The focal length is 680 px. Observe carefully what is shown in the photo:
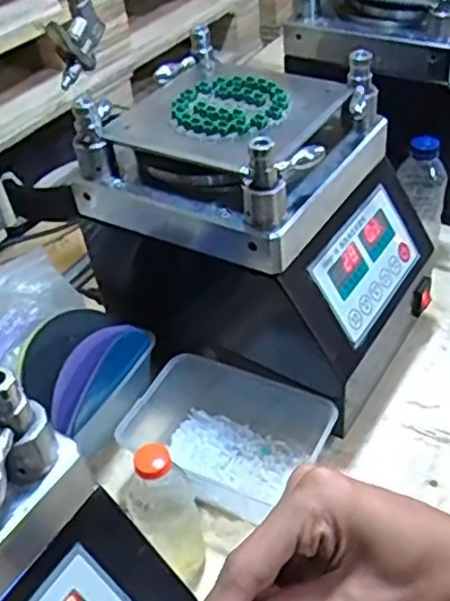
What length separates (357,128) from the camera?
2.082 ft

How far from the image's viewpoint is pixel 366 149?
648 mm

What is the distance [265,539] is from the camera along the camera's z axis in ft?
0.890

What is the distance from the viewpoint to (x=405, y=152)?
0.762 m

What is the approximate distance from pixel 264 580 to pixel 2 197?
809mm

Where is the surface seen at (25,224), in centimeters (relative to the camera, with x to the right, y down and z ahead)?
(-28.5, -10.8, 100.0)

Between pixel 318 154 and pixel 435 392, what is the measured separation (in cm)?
29.9

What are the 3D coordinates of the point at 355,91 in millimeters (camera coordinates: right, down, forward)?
(116, -186, 610)

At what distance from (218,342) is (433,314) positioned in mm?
274

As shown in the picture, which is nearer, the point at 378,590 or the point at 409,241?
the point at 378,590

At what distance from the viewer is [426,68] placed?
81.6 cm

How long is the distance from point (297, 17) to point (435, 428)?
1.703 feet

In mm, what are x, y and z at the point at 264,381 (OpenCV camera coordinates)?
(37, 77, 641)

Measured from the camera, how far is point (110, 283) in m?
0.707

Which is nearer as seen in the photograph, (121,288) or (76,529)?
(76,529)

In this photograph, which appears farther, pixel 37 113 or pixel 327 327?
pixel 37 113

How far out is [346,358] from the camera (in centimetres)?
59.3

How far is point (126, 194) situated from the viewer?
607 mm

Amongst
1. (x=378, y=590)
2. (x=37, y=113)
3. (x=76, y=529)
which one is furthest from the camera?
(x=37, y=113)

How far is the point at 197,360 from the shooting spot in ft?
2.180

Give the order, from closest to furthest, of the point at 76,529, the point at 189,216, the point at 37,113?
the point at 76,529 → the point at 189,216 → the point at 37,113

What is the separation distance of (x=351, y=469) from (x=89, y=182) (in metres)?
0.357

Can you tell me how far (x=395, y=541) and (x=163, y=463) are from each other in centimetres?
26.0
